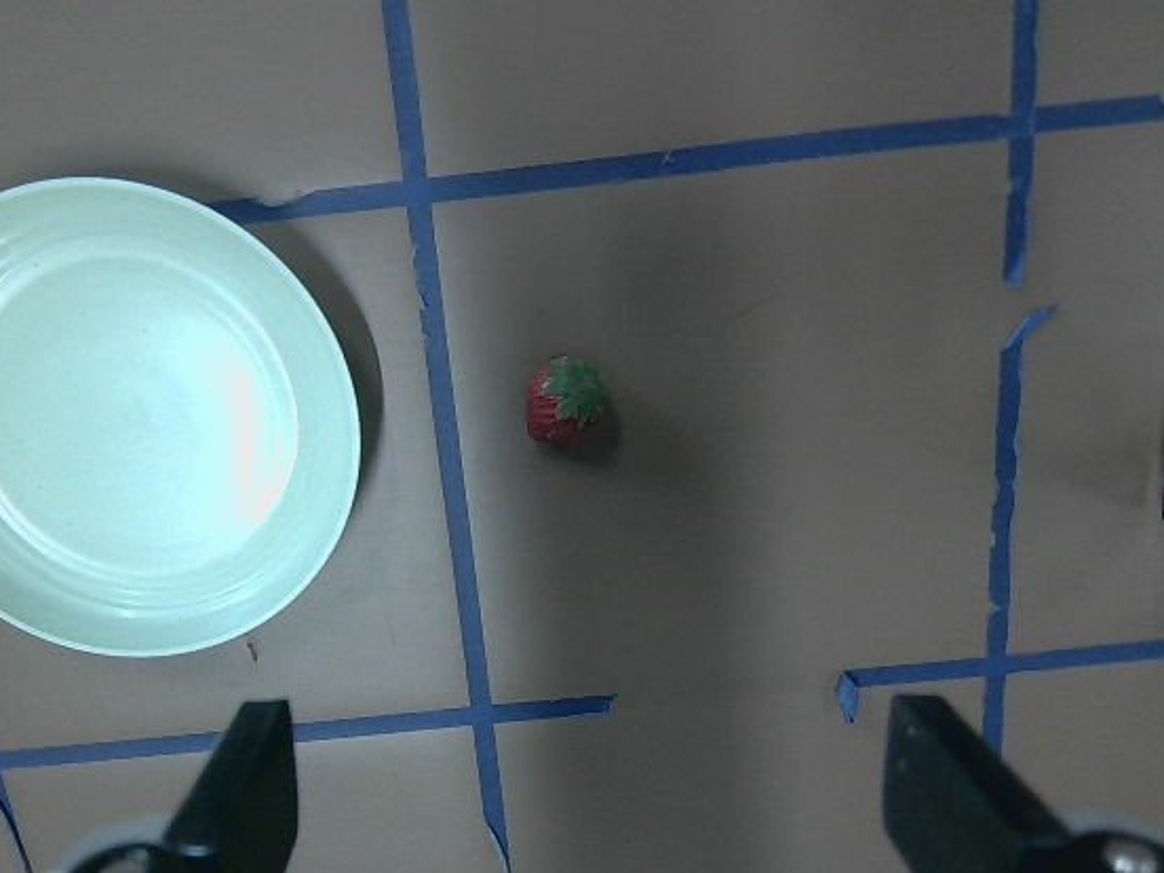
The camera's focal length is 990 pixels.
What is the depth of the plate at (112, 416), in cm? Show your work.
Actual size ≈ 19.6 cm
Opposite edges: (112, 180), (112, 654)
Apparent size = 654 - 180 = 474 px
Depth = focal length · actual size / apparent size = 990 · 19.6 / 474 = 40.9 cm
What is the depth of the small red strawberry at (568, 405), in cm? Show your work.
Actual size ≈ 3.4 cm
Opposite edges: (568, 357), (568, 441)
Apparent size = 441 - 357 = 84 px
Depth = focal length · actual size / apparent size = 990 · 3.4 / 84 = 40.1 cm
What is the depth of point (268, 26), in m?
0.371
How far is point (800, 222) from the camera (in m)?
0.393
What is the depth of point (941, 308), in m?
0.404
